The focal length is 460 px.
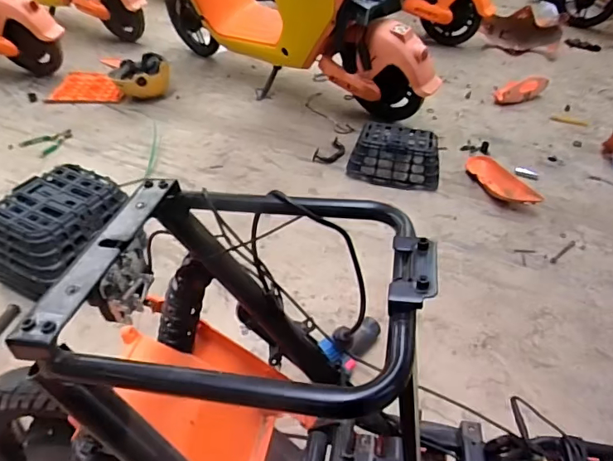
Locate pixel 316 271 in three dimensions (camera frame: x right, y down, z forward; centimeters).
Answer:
(2.6, 11.3, 127.8)

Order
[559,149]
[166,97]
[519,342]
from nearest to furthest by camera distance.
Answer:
[519,342], [559,149], [166,97]

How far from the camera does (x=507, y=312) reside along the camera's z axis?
3.911 ft

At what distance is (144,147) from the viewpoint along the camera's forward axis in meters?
1.760

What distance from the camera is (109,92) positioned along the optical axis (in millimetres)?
2112

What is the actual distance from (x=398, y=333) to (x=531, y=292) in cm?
109.5

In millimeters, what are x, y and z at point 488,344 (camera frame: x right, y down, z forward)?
(436, 273, 1116)

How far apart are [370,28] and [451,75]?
1.008 meters

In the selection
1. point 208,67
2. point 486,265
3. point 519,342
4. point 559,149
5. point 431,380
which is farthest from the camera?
point 208,67

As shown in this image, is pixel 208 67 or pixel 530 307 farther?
pixel 208 67

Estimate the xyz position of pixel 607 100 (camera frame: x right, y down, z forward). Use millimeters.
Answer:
(1441, -620, 2224)

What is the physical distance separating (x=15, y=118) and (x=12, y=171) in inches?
16.47

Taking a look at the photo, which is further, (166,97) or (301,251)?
(166,97)

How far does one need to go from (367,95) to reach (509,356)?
1.127m

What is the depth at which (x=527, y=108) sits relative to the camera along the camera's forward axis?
7.046ft

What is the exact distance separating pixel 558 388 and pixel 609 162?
43.77 inches

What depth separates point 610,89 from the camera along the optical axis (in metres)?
2.311

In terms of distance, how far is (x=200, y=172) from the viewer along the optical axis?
65.40 inches

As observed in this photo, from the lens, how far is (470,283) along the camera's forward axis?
1.263m

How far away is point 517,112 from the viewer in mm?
2113

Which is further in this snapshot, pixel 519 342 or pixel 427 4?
pixel 427 4

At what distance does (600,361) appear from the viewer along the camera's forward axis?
1.091 m

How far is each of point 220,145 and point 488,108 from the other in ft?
4.070
